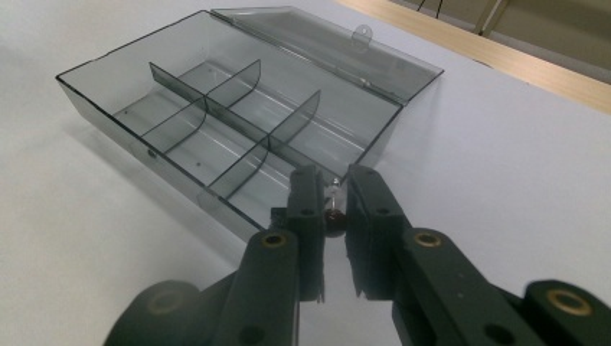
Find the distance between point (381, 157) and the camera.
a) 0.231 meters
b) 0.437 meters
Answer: a
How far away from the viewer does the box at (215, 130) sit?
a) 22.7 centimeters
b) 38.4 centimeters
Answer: a
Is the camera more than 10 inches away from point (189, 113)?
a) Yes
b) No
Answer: b
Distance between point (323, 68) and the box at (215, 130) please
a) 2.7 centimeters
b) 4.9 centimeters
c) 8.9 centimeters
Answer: c
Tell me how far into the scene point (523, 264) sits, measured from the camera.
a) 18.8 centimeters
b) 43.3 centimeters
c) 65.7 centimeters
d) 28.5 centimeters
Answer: a
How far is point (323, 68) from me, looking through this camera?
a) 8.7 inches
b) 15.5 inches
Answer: a
